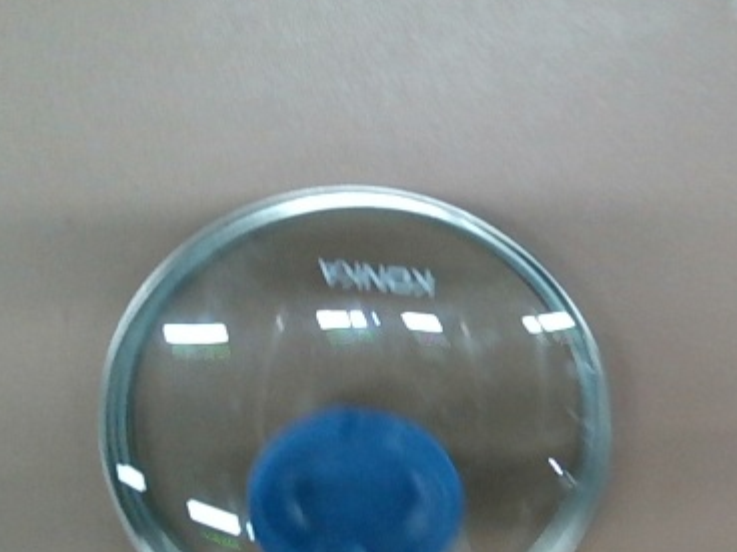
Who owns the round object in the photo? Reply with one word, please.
Unknown
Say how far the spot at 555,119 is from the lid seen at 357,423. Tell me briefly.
Looks like 117 mm.
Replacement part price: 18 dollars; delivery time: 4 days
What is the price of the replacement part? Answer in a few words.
18 dollars
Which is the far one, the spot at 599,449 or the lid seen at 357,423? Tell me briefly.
Farther: the spot at 599,449
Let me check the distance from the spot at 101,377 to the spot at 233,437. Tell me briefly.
48 mm
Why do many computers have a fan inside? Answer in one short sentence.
The fan moves air to keep the parts from getting too hot.
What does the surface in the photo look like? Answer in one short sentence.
It is a plain, smooth surface in a greyish-brown colour.
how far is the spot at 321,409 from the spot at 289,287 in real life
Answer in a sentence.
That's roughly 44 mm.
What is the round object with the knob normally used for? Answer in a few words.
Covering a pot or pan
